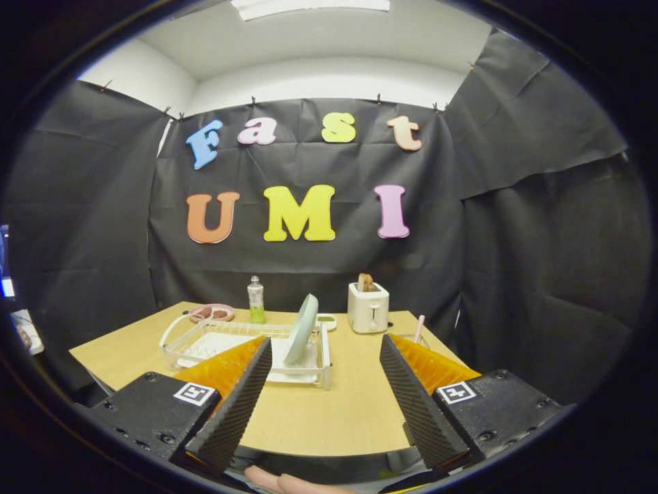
> Work out how far the wooden table at column 336, row 405 is from the camera's viewpoint. Measure in inches. Round it. Answer in JSON.
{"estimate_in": 12}
> Work out how far the small green bottle at column 256, row 300 is from the camera's viewpoint. Measure in inches. Round it. Answer in JSON.
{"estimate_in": 31}
> Work out how far the white toaster at column 368, row 307 is from the camera's viewpoint. Measure in inches. Round it. Answer in JSON.
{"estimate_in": 28}
> Work out how far the point at column 327, row 300 is from the camera's viewpoint. Measure in inches. Round it. Answer in JSON.
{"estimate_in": 41}
> Work out how far the point at column 266, row 238 is from the camera's viewpoint. Measure in inches. Round it. Answer in JSON.
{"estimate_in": 41}
> Work out how far the point at column 255, row 95 is from the camera's viewpoint. Measure in inches. Round it. Answer in JSON.
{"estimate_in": 42}
> Is the pink dish at column 211, row 313 at less than 20in from the camera? Answer in JSON.
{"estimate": false}
> By how much does the camera's distance to the point at column 421, row 181 exceed its distance to the point at column 364, row 293 (inches)? Round it. Answer in JSON.
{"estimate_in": 13}
